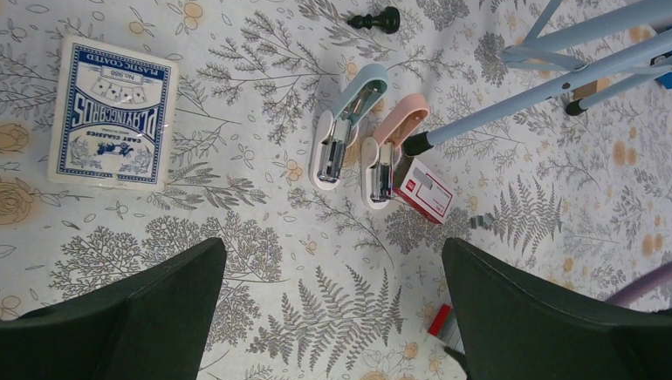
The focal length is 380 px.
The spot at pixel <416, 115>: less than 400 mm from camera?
yes
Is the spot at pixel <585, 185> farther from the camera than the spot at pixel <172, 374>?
yes
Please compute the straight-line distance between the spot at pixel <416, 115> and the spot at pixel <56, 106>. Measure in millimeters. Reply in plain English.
I'd say 244 mm.
